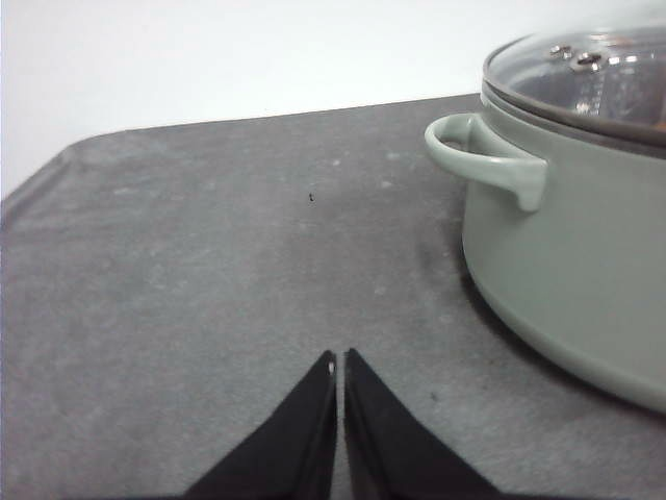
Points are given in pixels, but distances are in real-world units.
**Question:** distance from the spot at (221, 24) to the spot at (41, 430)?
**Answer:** roughly 564 millimeters

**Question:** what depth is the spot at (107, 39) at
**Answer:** roughly 651 millimeters

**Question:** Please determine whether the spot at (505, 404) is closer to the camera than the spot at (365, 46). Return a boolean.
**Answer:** true

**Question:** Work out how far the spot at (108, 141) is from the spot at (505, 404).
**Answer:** roughly 667 millimeters

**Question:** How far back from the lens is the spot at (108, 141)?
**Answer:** roughly 698 millimeters

